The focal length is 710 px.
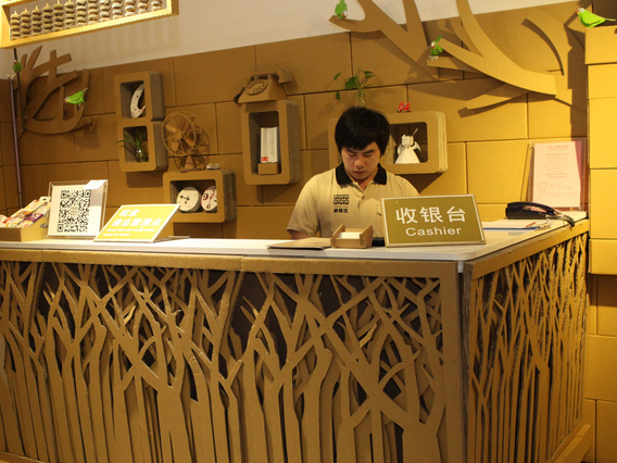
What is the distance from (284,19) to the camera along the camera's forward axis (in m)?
4.13

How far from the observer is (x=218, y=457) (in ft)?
8.11

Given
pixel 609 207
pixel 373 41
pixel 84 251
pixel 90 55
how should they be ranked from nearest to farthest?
pixel 84 251, pixel 609 207, pixel 373 41, pixel 90 55

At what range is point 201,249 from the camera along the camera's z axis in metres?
2.47

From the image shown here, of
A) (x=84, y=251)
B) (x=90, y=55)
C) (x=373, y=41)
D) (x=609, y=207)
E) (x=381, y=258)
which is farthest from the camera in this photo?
(x=90, y=55)

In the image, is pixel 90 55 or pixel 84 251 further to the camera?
pixel 90 55

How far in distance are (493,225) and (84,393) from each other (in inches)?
69.6

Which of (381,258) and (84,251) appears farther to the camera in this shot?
(84,251)

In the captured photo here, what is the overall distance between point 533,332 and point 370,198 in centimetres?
101

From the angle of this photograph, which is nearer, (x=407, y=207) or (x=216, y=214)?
(x=407, y=207)

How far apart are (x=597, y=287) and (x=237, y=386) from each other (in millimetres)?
1879

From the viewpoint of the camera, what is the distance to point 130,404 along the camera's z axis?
2.66m

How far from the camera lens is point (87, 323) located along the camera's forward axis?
2.71m

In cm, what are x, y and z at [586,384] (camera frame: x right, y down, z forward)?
(131, 73, 347)

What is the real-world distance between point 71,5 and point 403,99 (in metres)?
1.84

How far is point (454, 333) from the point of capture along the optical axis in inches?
80.1

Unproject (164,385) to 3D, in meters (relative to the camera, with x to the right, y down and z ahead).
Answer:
(-0.53, 0.56, 2.55)

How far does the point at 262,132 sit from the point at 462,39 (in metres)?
1.21

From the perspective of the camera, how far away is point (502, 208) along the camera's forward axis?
3628 mm

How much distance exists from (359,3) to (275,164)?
0.98m

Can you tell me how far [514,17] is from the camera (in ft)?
11.5

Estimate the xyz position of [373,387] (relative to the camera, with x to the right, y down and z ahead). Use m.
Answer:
(0.19, 0.48, 2.17)

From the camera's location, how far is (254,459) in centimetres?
241
